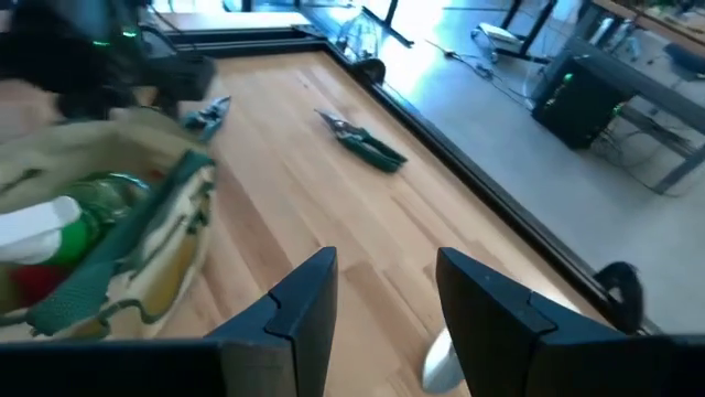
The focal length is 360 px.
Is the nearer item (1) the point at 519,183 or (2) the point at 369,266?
(2) the point at 369,266

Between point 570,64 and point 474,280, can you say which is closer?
point 474,280

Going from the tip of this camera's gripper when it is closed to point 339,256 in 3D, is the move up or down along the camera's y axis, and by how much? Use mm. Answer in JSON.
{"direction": "down", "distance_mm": 48}

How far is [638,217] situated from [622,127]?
837 mm

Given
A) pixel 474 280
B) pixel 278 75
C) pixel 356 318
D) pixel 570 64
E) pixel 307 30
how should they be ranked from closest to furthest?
pixel 474 280
pixel 356 318
pixel 278 75
pixel 307 30
pixel 570 64

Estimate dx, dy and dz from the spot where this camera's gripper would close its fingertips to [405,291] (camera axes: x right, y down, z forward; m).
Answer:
(0.042, 0.087, 0.300)

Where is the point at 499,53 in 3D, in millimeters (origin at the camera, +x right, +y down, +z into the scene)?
(1346, -1404, 3423)

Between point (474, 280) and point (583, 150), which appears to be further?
point (583, 150)

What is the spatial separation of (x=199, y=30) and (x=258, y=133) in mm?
286

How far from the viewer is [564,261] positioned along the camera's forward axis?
490 mm

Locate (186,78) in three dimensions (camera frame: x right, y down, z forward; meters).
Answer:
(-0.180, -0.125, 0.368)

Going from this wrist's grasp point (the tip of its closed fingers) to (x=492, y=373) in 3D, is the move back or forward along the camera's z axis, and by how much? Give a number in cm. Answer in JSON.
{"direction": "back", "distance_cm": 3.7}

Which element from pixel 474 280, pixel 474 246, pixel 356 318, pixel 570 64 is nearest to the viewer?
pixel 474 280

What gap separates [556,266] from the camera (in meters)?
0.495

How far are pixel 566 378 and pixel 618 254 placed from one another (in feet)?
8.115

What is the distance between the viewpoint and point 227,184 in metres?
0.445

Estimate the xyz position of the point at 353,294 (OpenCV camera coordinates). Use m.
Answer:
(-0.007, 0.104, 0.388)

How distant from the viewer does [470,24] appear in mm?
3957

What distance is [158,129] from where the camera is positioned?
0.967 ft

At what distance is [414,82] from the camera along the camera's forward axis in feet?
9.030

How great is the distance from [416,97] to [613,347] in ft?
8.789

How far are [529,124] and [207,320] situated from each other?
295.8 cm

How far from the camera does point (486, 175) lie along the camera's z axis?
592 millimetres

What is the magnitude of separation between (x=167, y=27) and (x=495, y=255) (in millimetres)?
650

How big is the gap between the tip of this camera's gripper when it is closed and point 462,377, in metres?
0.296

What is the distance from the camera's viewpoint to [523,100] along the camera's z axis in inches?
120.20

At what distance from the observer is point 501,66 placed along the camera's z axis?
335.2 centimetres
